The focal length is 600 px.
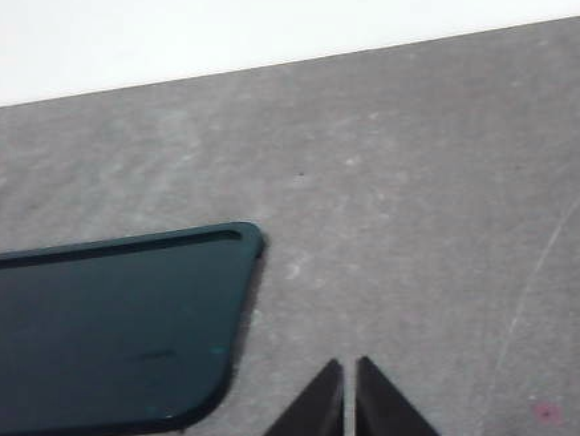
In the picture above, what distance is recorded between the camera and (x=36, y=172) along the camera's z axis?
585 millimetres

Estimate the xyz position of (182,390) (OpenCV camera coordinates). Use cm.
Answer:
(-5.1, 8.2, 28.9)

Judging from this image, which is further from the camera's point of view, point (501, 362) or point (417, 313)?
point (417, 313)

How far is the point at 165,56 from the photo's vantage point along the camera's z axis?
2.380 ft

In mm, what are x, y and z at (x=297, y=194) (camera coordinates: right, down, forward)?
(6, -17, 439)

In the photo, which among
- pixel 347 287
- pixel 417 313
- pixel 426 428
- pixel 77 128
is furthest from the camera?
pixel 77 128

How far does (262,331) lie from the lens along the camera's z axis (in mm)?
319

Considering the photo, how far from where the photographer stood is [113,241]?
42.3 centimetres

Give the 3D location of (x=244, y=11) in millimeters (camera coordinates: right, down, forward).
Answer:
(-49, -229, 682)

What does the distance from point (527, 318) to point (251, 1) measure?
51.2 centimetres

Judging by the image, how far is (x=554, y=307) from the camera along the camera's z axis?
0.283 m

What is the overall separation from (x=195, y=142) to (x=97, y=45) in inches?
9.92

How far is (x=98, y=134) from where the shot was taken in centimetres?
63.7

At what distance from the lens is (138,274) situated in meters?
0.388

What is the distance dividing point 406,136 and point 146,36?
1.237 ft

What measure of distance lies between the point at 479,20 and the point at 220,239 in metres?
0.422

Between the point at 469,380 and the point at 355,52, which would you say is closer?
the point at 469,380

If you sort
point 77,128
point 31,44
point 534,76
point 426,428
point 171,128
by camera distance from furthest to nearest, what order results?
1. point 31,44
2. point 77,128
3. point 171,128
4. point 534,76
5. point 426,428

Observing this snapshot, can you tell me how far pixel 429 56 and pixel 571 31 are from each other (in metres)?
0.146

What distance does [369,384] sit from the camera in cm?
10.5

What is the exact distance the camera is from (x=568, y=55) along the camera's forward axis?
0.552m

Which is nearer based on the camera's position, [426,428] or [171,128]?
[426,428]

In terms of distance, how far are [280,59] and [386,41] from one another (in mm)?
124
